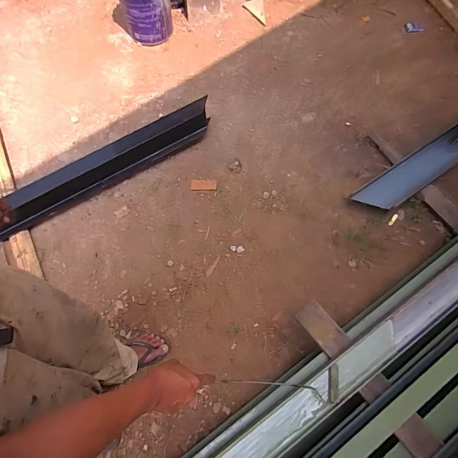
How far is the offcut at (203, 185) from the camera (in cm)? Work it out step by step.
Edges: (190, 184), (216, 184)
Real size ≈ 12.6 cm
Size in pixels = 216 − 190 = 26 px
Focal length ≈ 310 px
Depth = focal length × real size / size in pixels = 310 × 12.6 / 26 = 150.2 cm
